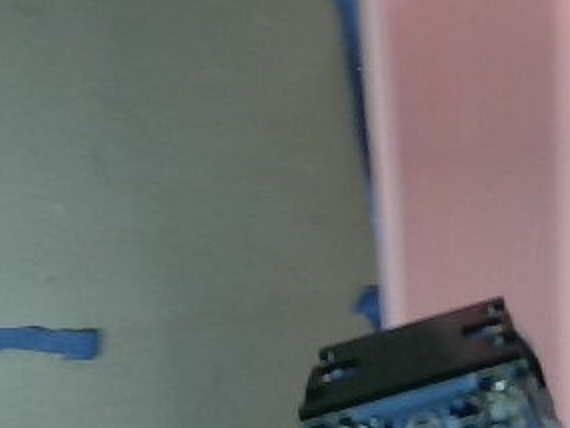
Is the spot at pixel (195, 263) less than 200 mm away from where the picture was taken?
nope
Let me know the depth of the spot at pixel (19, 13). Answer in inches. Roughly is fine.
13 in
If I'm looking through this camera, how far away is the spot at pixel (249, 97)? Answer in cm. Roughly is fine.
33 cm
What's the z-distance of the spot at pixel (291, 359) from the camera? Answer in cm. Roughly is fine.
35 cm
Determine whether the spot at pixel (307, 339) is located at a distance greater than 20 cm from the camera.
yep
